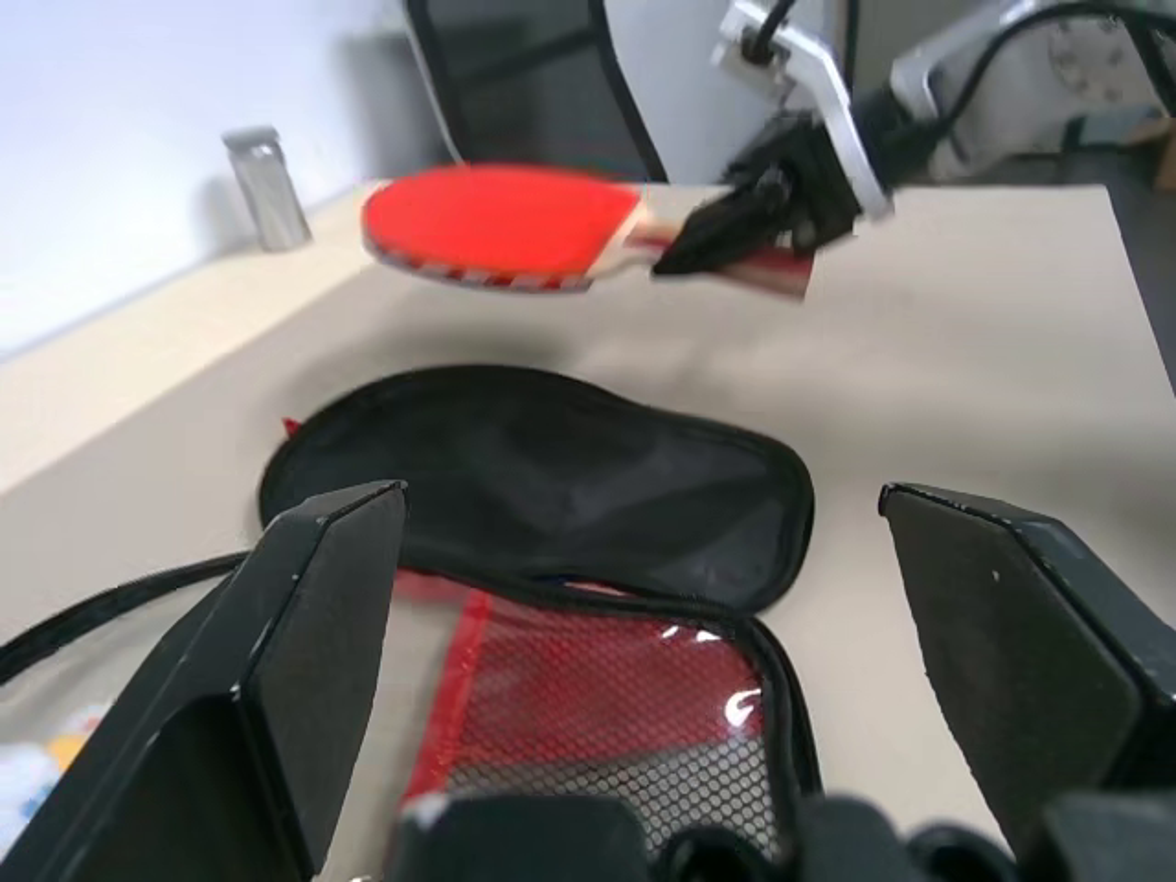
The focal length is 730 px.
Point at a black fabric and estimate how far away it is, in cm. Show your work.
Pixel: (541, 476)
Edges: (282, 447), (811, 511)
Apparent size = sqrt((811 - 282)**2 + (511 - 447)**2) = 533 px
Real size ~ 27.6 cm
Distance from the camera = focal length * real size / apparent size = 730 * 27.6 / 533 = 37.8 cm
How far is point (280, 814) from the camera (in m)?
0.06
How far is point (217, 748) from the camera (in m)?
0.06
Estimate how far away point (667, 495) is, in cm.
33.9
